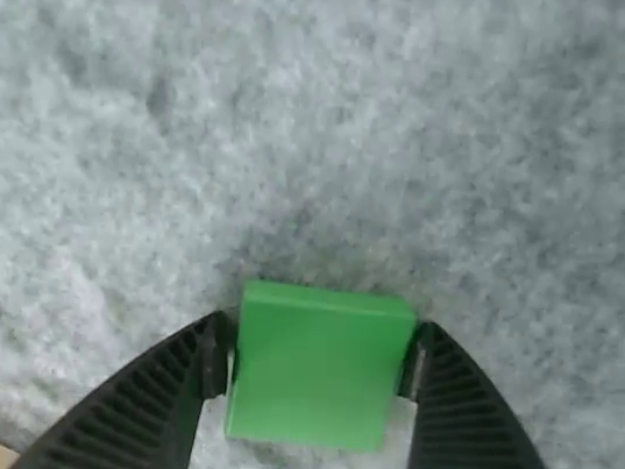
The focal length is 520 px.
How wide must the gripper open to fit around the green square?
3.6 centimeters

